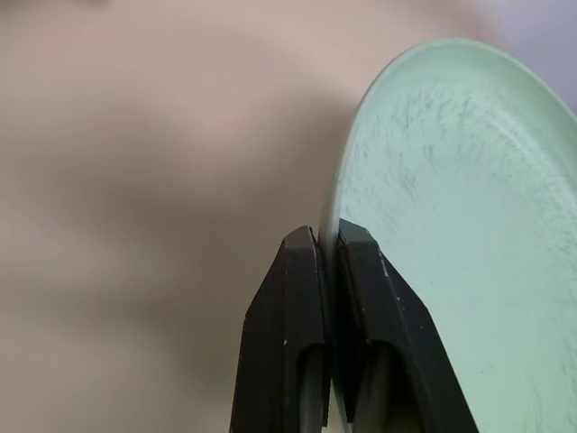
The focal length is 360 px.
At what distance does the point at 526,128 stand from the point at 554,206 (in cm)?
4.5

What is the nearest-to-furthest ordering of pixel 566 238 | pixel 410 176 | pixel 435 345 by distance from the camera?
pixel 435 345 < pixel 410 176 < pixel 566 238

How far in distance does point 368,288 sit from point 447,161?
10.4cm

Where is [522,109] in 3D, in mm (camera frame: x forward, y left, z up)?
(173, -118, 53)

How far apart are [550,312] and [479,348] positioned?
6.0 centimetres

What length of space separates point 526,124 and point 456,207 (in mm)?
74

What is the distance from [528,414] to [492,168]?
10.4cm

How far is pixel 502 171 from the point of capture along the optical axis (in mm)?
171

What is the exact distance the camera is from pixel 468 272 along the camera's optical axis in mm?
138

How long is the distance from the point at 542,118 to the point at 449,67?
0.237 ft

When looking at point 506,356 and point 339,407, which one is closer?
point 339,407

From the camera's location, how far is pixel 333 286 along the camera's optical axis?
0.08 metres

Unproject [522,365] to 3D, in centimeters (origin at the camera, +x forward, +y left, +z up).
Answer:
(14.0, -9.5, -6.0)

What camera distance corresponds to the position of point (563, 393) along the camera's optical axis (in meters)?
0.15

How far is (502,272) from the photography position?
0.15 meters

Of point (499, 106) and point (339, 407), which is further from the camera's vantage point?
point (499, 106)

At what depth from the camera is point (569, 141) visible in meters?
0.18

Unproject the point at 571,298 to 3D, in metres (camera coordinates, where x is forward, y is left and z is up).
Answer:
(0.173, -0.141, -0.040)

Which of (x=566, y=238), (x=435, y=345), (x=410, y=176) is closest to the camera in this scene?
(x=435, y=345)

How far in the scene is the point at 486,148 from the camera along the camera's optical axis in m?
0.17

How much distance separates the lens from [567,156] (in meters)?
0.18

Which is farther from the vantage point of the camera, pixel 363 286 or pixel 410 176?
pixel 410 176

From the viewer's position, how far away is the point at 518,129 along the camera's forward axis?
17.7 cm
